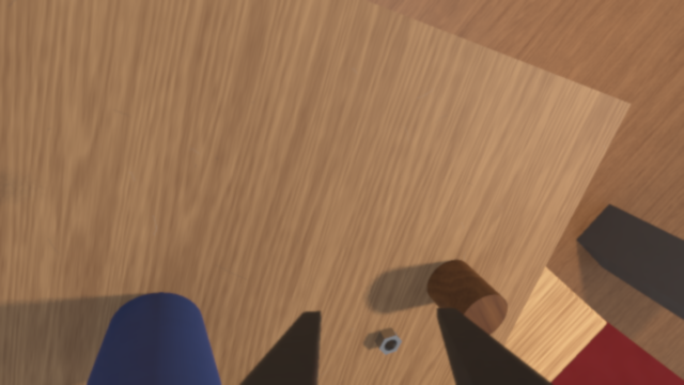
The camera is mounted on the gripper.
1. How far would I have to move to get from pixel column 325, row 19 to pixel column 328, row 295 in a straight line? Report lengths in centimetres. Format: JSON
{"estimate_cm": 17.1}
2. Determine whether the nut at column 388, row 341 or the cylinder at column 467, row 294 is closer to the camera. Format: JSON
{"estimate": "cylinder"}
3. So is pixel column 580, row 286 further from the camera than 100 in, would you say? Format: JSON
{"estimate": false}
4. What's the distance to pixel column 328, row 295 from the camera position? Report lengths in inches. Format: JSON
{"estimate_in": 11.2}
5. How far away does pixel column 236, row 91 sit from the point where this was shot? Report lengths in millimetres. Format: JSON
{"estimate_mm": 211}
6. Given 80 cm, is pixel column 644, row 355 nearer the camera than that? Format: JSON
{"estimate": true}
